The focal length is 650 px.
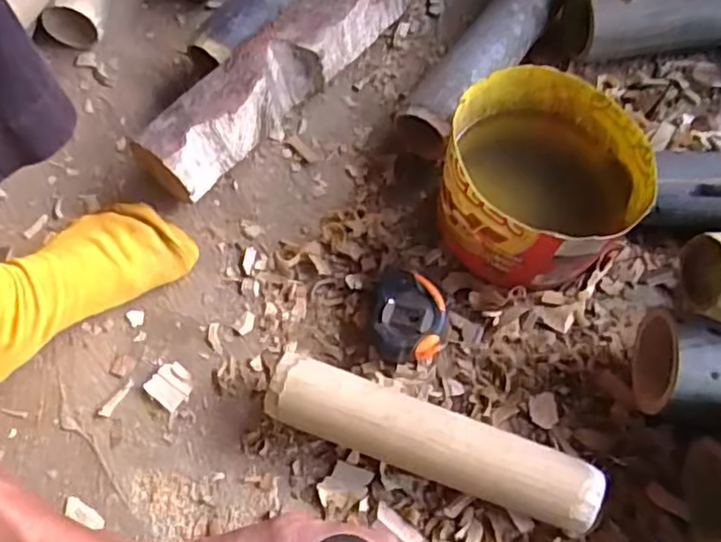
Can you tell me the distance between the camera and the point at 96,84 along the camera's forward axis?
616mm

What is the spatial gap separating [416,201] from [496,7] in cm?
18.5

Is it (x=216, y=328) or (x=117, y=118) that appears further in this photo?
(x=117, y=118)

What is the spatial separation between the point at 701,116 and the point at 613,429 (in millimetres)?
294

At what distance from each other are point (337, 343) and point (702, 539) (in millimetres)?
285

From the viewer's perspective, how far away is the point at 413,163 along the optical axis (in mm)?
582

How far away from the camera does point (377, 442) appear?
0.44 m

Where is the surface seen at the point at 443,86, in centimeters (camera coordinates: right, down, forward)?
(7.1, -15.6, 54.4)

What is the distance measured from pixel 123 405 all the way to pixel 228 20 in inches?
13.46

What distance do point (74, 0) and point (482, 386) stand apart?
49.5cm

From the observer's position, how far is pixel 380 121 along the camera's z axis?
0.60 m

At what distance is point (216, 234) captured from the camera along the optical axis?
553mm

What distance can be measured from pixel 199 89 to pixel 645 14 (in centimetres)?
38.5

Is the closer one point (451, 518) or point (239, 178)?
point (451, 518)

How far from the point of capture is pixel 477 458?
42.7cm

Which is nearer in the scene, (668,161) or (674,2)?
(668,161)

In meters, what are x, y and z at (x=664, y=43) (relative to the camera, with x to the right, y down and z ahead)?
(0.275, -0.206, 0.582)

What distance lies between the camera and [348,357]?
19.94 inches

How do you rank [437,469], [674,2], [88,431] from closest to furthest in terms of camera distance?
[437,469]
[88,431]
[674,2]

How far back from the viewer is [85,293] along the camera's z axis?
0.49m

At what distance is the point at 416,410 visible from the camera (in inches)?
17.28

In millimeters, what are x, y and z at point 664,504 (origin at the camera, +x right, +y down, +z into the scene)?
(209, 161, 445)

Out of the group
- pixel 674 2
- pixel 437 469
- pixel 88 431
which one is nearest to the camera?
pixel 437 469
